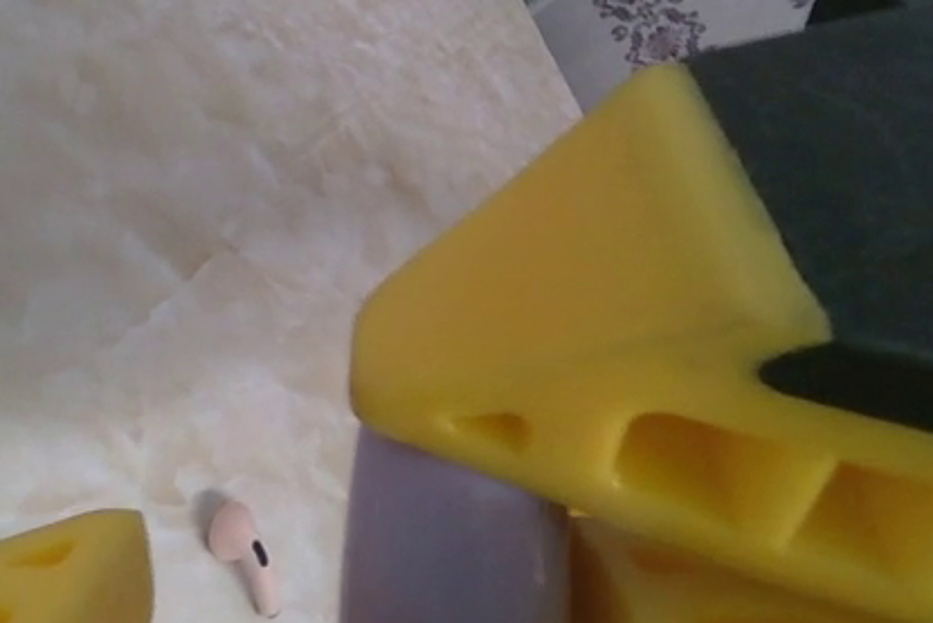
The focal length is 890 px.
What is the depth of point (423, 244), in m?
0.421
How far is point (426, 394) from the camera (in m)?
0.071
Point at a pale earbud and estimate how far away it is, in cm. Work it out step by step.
Pixel: (237, 543)
Edges: (220, 508), (268, 617)
Size in the image = sqrt((268 - 220)^2 + (617 - 508)^2) = 119 px
Actual size ≈ 3.3 cm
Depth = focal length * actual size / size in the image = 890 * 3.3 / 119 = 24.7 cm
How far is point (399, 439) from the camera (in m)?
0.075
